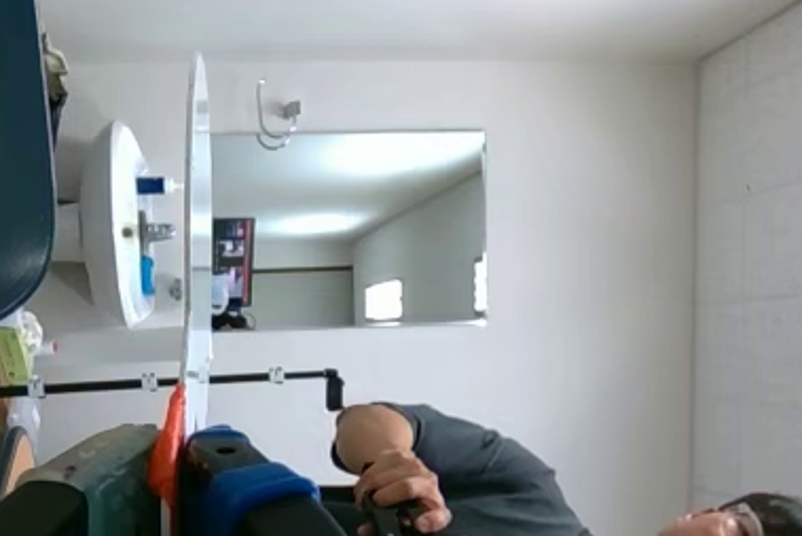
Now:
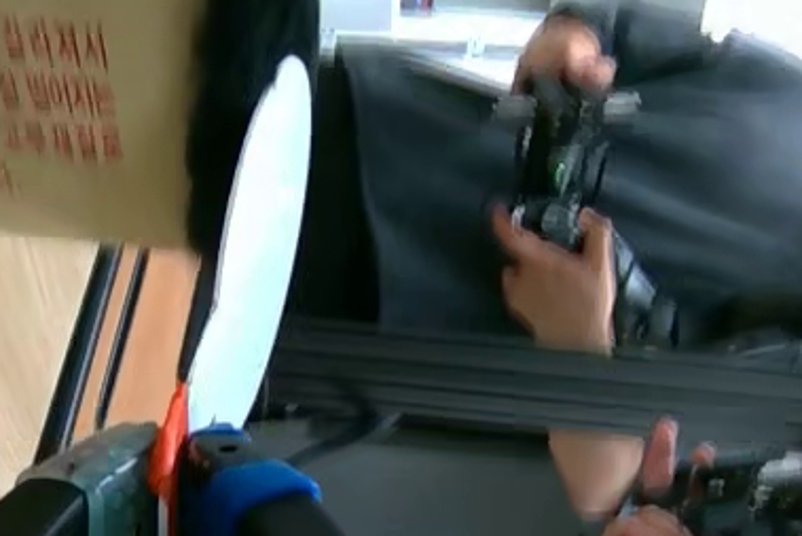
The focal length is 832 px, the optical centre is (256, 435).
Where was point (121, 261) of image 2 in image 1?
out of view
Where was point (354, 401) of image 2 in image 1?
out of view
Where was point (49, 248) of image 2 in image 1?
out of view
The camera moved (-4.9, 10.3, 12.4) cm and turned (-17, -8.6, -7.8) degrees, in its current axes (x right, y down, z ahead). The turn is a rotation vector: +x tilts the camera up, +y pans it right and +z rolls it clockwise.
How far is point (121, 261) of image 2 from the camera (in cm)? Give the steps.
In image 1: out of view, so can't triangulate
Estimated depth ≈ 46.9 cm
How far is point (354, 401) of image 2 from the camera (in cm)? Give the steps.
In image 1: out of view, so can't triangulate
Estimated depth ≈ 80.5 cm
